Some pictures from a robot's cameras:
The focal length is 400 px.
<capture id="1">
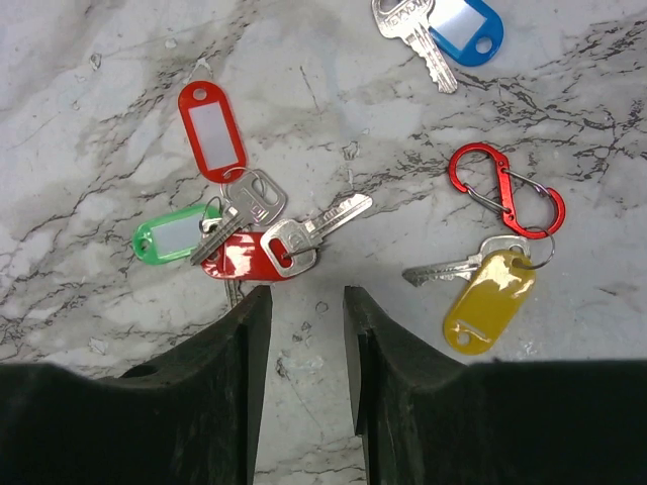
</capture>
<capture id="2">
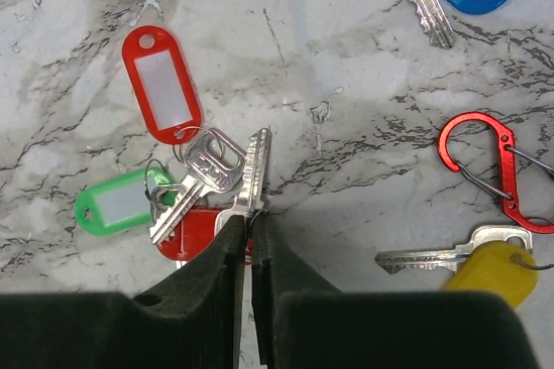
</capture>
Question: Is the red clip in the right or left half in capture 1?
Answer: right

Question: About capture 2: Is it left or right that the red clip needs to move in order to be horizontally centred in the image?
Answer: left

